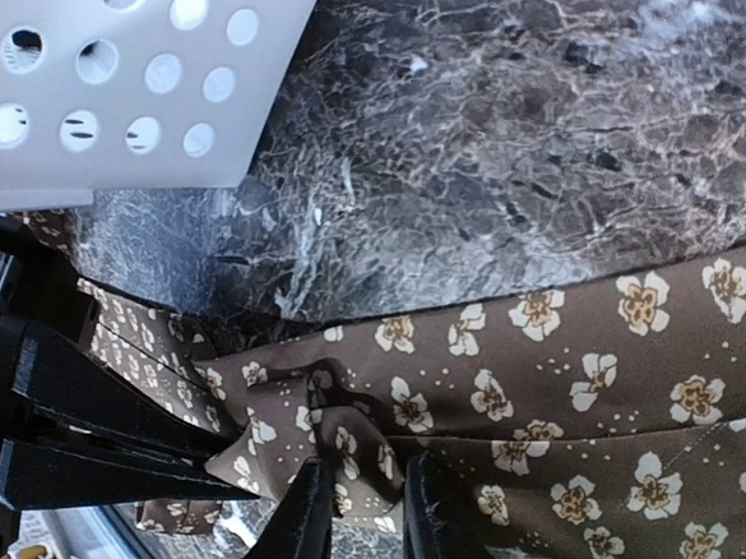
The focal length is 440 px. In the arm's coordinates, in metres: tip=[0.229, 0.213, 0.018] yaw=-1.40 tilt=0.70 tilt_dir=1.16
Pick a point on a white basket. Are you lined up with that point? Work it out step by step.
White basket: at (129, 64)
Going straight down, the gripper lands at: (366, 475)
Error right in the image ~ -0.032 m
Error up in the image ~ 0.092 m
Image right, in the arm's axes = (cos(yaw), sin(yaw)) = (cos(-1.40), sin(-1.40)) = (0.170, -0.985)
Image up, in the arm's axes = (-sin(yaw), cos(yaw)) = (0.985, 0.170)
Move = error right * image right + error up * image up = -0.032 * (0.170, -0.985) + 0.092 * (0.985, 0.170) = (0.085, 0.047) m
Goal = tip + move = (0.229, 0.213) + (0.085, 0.047) = (0.314, 0.260) m
Distance to move = sqrt(0.085**2 + 0.047**2) = 0.097 m
Lined up (within 0.02 m)? 0.097 >= 0.02, so no
